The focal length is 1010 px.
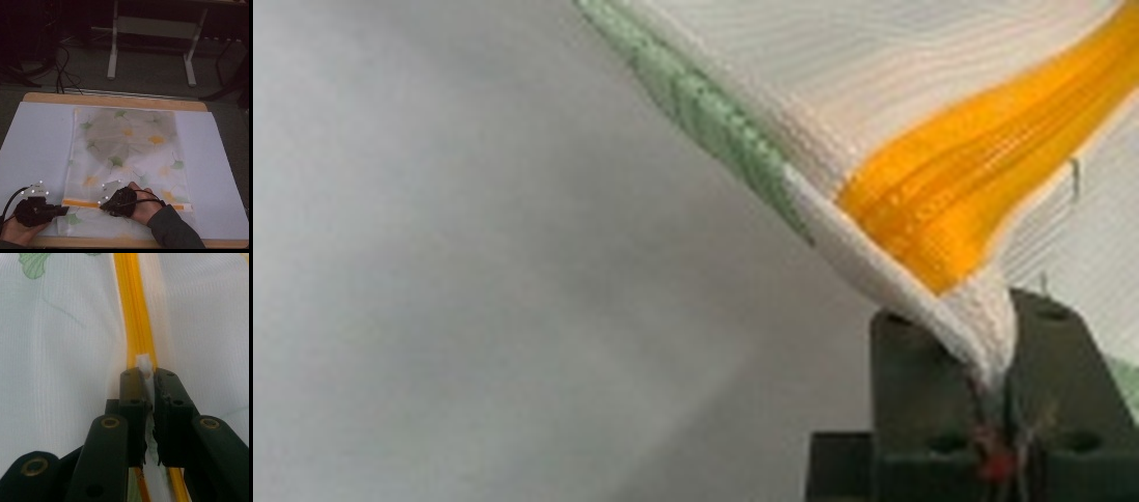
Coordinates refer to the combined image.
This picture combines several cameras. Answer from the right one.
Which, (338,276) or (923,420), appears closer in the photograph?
(923,420)

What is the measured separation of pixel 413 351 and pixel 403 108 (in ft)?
0.107

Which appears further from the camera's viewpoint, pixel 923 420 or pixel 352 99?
pixel 352 99

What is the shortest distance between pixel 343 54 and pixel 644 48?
51 mm

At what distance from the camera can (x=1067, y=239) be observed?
0.486 ft

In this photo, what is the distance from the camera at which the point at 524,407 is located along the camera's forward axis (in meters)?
0.118

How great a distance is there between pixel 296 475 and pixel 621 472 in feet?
0.108

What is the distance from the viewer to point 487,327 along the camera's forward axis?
0.122 meters

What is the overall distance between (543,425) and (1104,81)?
109mm

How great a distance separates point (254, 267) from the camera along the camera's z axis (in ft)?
0.392

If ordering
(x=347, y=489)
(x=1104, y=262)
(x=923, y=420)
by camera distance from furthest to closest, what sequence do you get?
(x=1104, y=262)
(x=347, y=489)
(x=923, y=420)

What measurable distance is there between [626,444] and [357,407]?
0.095ft

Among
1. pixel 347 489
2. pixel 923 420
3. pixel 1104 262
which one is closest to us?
pixel 923 420

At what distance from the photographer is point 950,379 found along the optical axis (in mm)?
88

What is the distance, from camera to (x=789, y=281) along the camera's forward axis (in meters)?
0.125

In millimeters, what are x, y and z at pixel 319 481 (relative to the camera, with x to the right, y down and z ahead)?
(-38, 24, 109)

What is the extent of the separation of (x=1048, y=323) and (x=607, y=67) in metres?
0.066

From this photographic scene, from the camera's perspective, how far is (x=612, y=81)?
0.133 m

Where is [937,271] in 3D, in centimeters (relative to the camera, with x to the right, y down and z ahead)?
(2.3, 0.2, 9.5)

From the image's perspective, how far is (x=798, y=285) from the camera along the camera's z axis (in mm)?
125

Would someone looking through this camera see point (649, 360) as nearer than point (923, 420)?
No

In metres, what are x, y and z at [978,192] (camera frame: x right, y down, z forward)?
(0.037, -0.008, 0.127)

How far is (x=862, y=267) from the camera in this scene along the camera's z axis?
9.5cm
